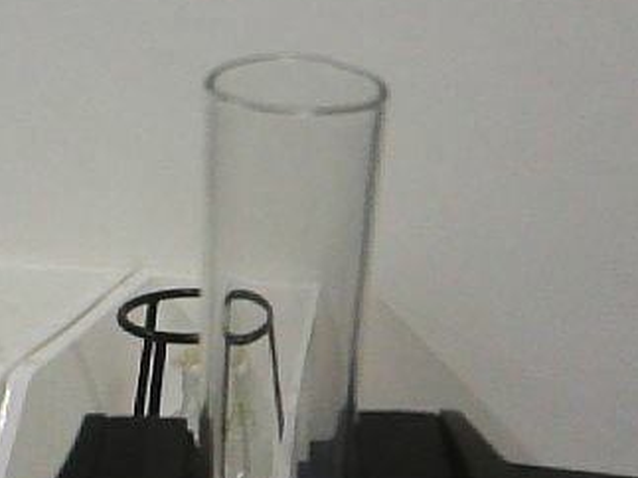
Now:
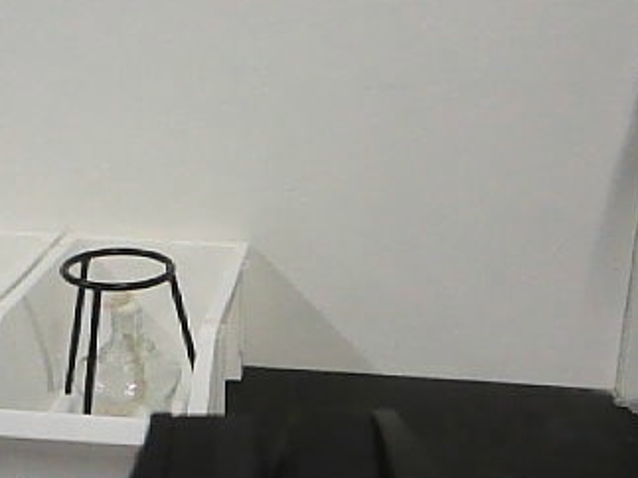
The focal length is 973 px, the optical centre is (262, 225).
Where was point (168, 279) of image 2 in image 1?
[267, 331]
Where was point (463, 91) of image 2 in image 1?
out of view
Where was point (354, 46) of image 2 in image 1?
[512, 27]
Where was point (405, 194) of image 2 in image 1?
[579, 225]
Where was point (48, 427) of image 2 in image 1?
out of view
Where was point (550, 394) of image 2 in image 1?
out of view
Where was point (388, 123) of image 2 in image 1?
[556, 129]
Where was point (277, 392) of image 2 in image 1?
out of view
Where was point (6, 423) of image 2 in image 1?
out of view
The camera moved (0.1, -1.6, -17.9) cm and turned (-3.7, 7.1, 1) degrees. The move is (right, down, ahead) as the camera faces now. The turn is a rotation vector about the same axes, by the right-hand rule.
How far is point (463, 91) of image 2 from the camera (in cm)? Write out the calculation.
Match in image 1: out of view, so can't triangulate
Estimated depth ≈ 75.9 cm
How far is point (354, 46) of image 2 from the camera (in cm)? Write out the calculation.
Match in image 1: (512, 27)
Lens distortion: small
Corrected for the turn = (512, 27) rotated by (3.7, -7.1, -1) degrees = (386, -37)
Shift in y = -37 − 46 = -83 px
Pixels from centre = -37 − 225 = -262 px
Depth = (focal length × move down − pixels from centre × move ahead) / shift = (973 × (-1.6) − (-262) × (-17.9)) / (-83) = (-1556.8 − 4689.8) / (-83) = -6246.6 / (-83) = 75.3 cm
